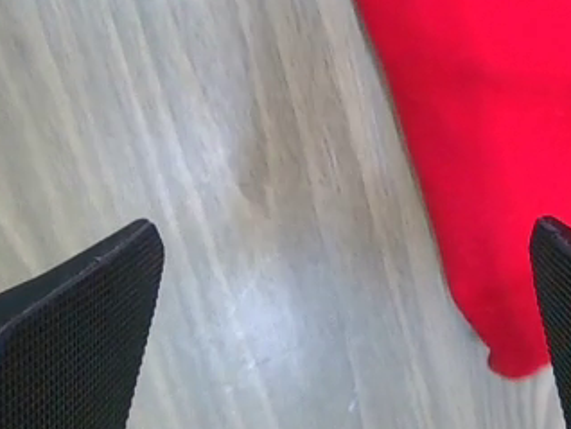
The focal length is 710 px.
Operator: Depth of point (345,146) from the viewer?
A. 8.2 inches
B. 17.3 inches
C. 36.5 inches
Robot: A. 8.2 inches
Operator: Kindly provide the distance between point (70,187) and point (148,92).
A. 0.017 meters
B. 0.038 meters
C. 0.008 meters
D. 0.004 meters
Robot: B. 0.038 meters
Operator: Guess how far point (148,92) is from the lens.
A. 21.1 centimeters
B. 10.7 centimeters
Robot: A. 21.1 centimeters
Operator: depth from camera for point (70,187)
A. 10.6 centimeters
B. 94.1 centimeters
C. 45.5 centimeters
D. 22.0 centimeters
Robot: D. 22.0 centimeters
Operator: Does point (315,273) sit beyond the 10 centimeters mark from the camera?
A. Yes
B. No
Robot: A. Yes
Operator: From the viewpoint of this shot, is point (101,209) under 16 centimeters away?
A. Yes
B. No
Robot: B. No
